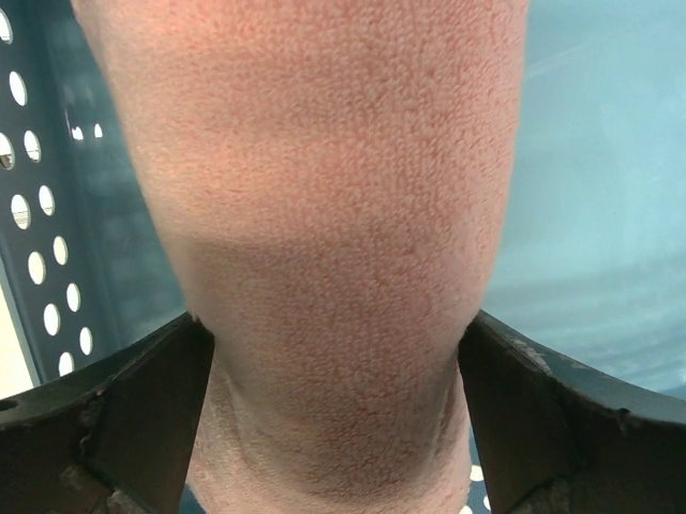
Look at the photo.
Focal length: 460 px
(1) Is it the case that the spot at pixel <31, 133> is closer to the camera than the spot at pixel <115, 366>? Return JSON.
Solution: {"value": false}
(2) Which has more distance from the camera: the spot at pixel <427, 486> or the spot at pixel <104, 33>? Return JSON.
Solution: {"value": "spot at pixel <427, 486>"}
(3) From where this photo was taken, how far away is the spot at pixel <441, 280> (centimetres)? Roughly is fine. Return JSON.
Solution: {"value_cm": 11}
